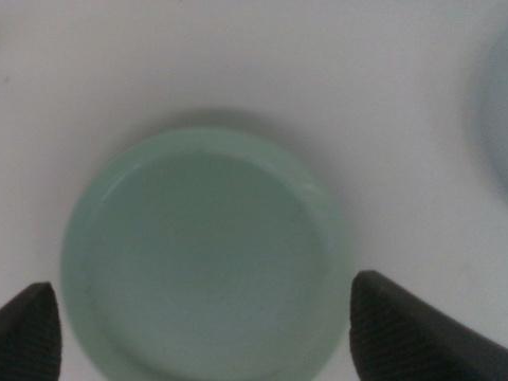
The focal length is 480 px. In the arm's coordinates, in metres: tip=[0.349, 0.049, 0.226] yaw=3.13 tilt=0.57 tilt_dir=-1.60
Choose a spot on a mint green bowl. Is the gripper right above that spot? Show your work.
Mint green bowl: at (204, 254)
Spot straight below the gripper: (203, 290)
Gap right in the image ≈ 0.002 m
Gap up in the image ≈ 0.023 m
Image right, in the arm's axes = (cos(yaw), sin(yaw)) = (cos(3.13), sin(3.13)) = (-1.000, 0.012)
Image up, in the arm's axes = (-sin(yaw), cos(yaw)) = (-0.012, -1.000)
Move = gap right × image right + gap up × image up = 0.002 × (-1.000, 0.012) + 0.023 × (-0.012, -1.000) = (-0.002, -0.023) m
Goal = tip + move = (0.349, 0.049) + (-0.002, -0.023) = (0.347, 0.026) m
Length of the move = √((-0.002)² + (-0.023)²) = 0.023 m
Lined up (within 0.02 m)? 0.023 ≥ 0.02, so no
